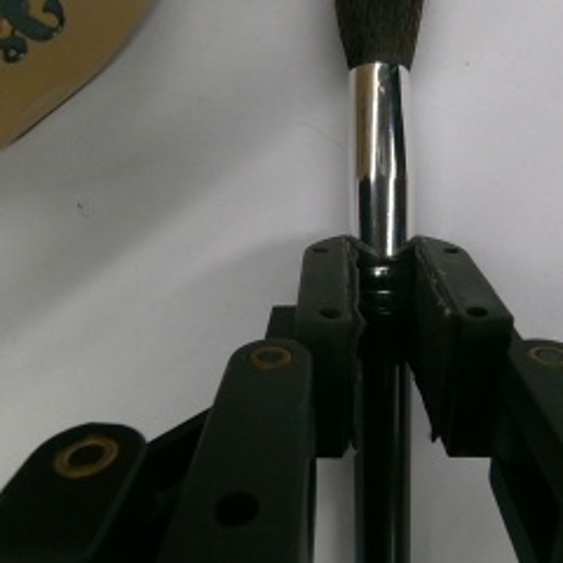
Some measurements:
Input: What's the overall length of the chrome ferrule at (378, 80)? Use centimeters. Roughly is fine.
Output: 3 centimeters.
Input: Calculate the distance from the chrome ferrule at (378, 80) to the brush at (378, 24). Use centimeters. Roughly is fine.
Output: 1 centimeter.
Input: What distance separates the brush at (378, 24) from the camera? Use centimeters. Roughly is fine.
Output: 9 centimeters.
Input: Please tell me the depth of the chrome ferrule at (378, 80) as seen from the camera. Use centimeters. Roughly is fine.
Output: 8 centimeters.
